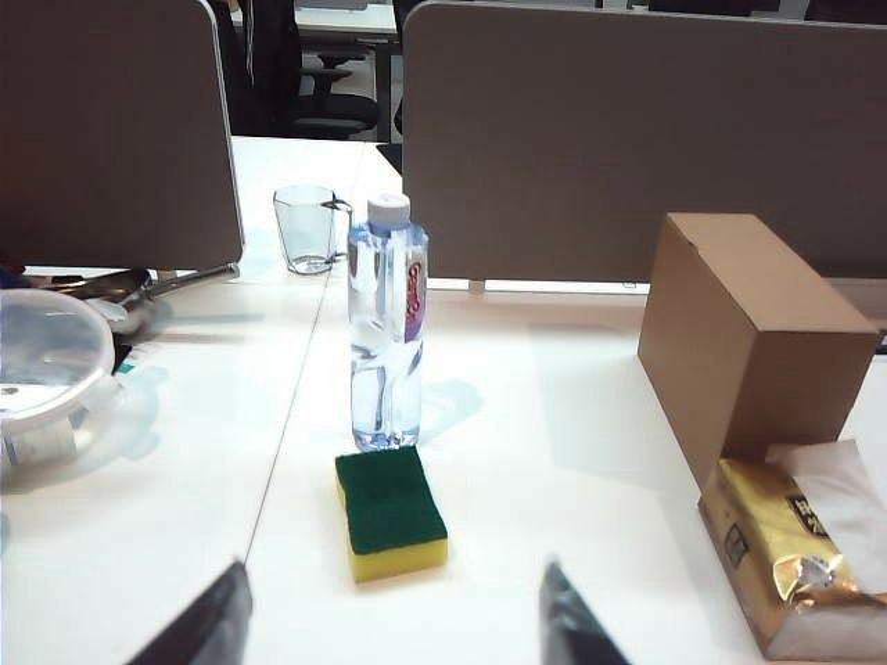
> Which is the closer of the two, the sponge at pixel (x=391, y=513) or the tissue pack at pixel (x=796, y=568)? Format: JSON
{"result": "tissue pack"}
